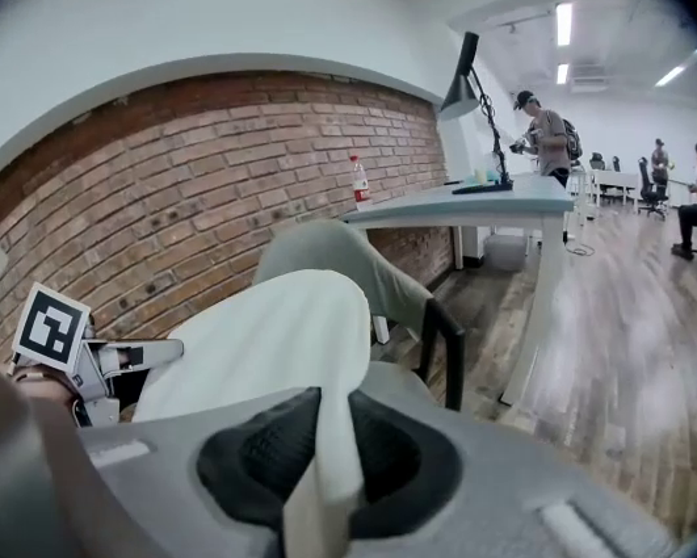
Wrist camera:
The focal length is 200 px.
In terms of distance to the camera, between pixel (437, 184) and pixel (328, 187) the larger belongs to pixel (437, 184).
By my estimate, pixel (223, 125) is 52.4 centimetres from the camera.
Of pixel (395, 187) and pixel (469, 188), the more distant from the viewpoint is pixel (395, 187).
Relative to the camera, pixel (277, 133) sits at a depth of 65.4 centimetres.
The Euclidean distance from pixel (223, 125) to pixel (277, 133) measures 20.6 centimetres.
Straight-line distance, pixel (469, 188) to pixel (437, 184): 95.8 centimetres.
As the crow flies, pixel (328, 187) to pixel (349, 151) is 23.4 centimetres.
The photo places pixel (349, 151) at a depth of 87.9 centimetres.
